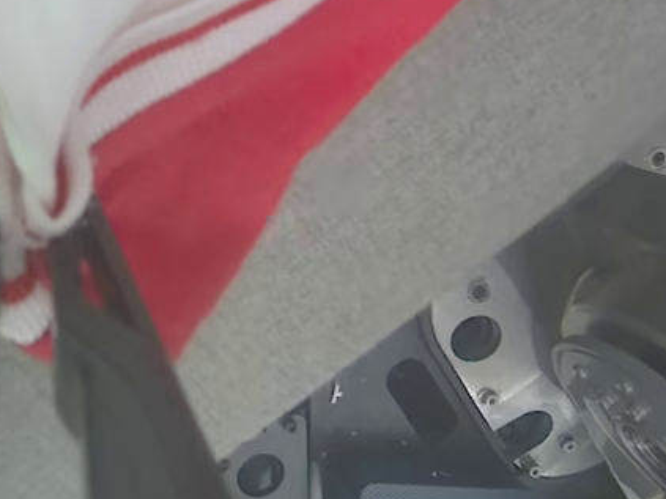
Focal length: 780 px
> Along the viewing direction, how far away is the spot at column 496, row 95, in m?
The spot at column 496, row 95 sits about 0.170 m away.
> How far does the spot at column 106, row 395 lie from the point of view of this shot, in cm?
It's about 7.1 cm away.
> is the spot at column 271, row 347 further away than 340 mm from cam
No
